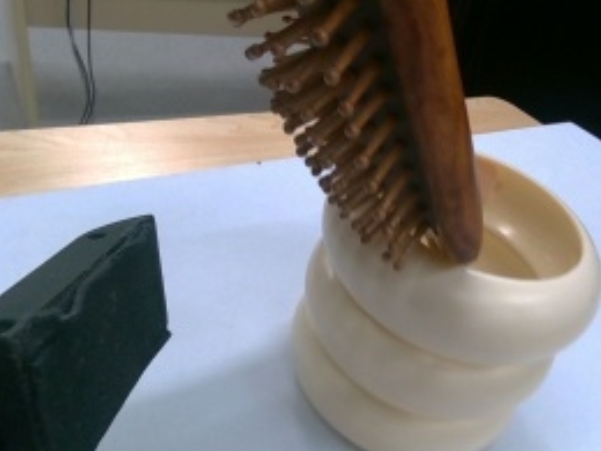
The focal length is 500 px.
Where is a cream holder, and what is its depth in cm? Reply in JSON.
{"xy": [431, 341], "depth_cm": 15.7}
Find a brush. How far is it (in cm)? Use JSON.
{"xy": [361, 75], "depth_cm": 8.3}
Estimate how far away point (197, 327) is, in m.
0.23
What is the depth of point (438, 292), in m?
0.15
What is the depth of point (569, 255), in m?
0.18
